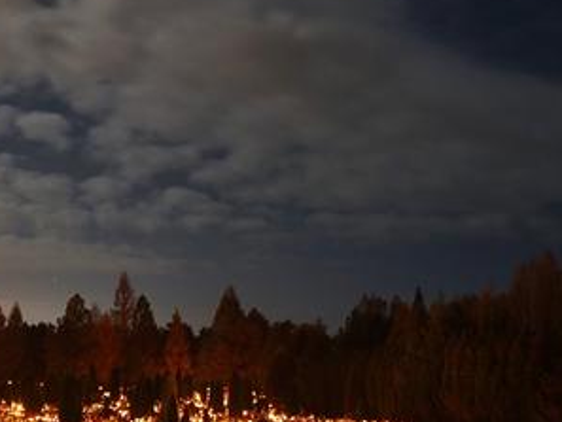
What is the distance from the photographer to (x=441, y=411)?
251 ft

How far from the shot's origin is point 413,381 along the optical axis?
79.7 m

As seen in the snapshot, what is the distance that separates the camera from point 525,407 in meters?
67.8

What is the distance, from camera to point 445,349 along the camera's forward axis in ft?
256

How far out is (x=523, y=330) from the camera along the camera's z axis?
256 ft

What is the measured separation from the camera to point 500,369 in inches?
2763

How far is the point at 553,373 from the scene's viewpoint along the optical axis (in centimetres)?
6765
